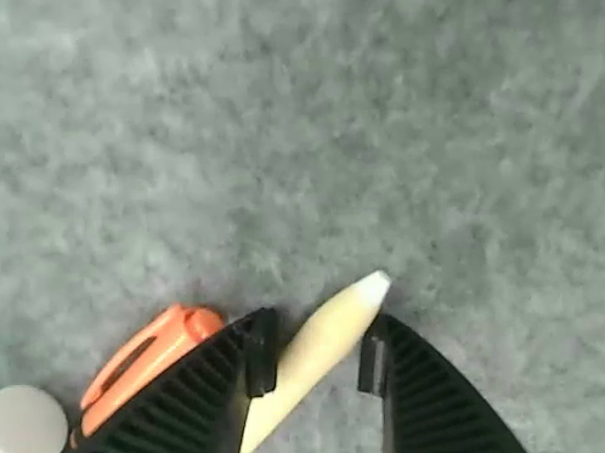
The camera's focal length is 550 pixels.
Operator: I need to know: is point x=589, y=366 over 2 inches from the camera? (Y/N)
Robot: Y
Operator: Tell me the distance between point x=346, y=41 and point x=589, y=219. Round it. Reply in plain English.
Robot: Point x=346, y=41 and point x=589, y=219 sit about 2 inches from each other.
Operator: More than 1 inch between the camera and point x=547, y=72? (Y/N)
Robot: Y
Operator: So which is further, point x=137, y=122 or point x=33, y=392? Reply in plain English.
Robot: Of point x=137, y=122 and point x=33, y=392, the one with the larger depth is point x=33, y=392.
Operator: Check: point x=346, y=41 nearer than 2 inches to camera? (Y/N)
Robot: N
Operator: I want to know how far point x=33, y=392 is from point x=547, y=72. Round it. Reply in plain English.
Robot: The 3D distance between point x=33, y=392 and point x=547, y=72 comes to 5 inches.
